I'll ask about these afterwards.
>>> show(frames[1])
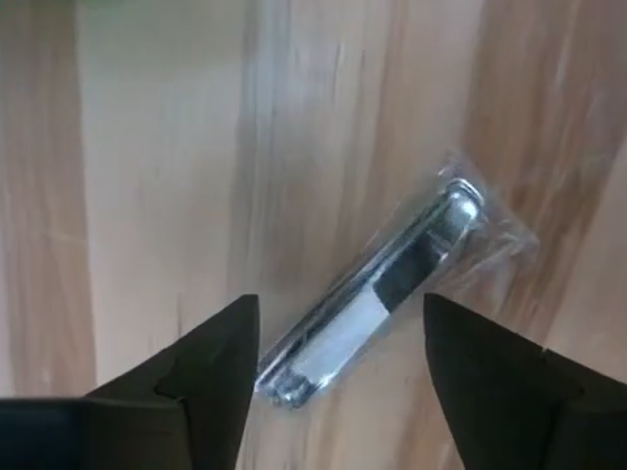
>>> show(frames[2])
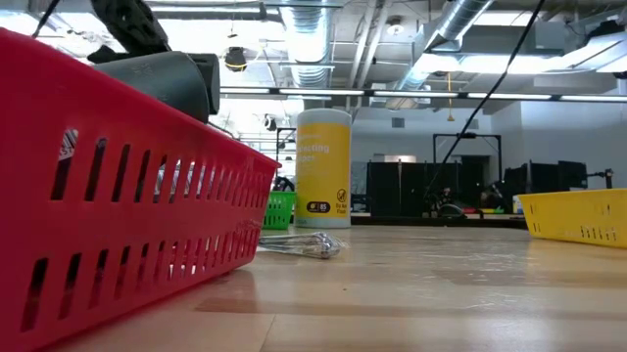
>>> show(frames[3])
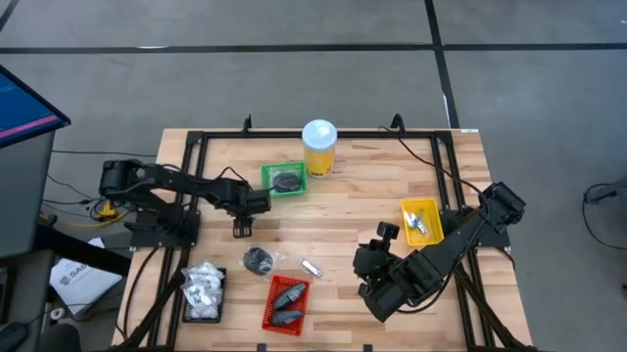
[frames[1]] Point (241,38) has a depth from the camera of 9.9 centimetres.
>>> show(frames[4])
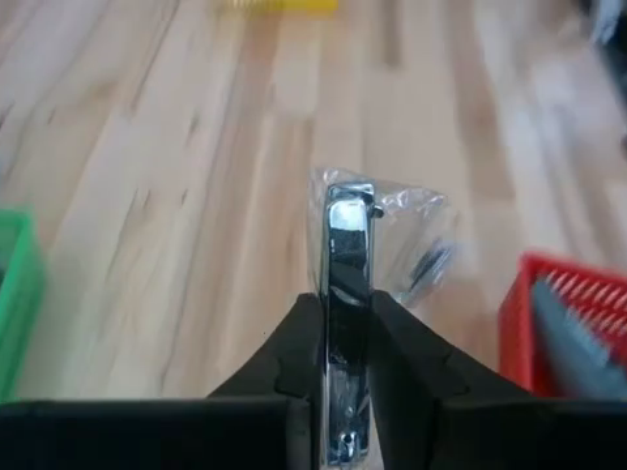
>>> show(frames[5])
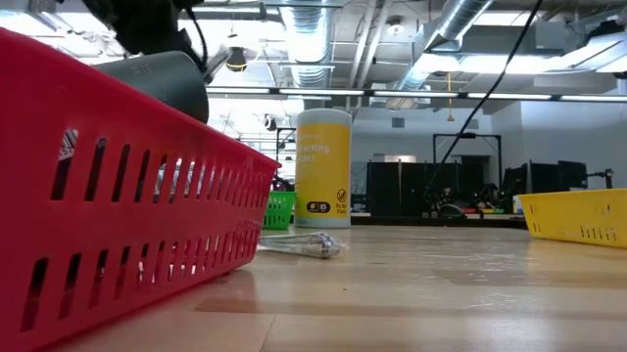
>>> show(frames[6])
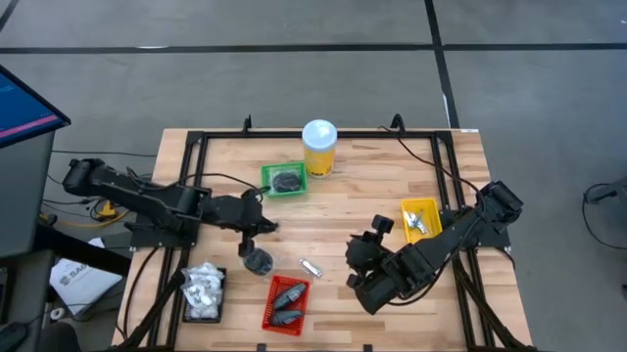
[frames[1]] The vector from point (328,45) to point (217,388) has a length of 7.6 centimetres.
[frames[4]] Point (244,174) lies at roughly 34.1 centimetres from the camera.
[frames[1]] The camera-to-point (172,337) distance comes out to 12.9 centimetres.
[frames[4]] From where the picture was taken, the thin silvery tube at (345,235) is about 9.5 centimetres away.
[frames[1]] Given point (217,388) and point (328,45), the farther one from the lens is point (328,45).
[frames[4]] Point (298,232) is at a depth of 31.8 centimetres.
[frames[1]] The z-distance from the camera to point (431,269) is 10.7 centimetres.
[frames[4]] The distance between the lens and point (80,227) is 30.0 centimetres.
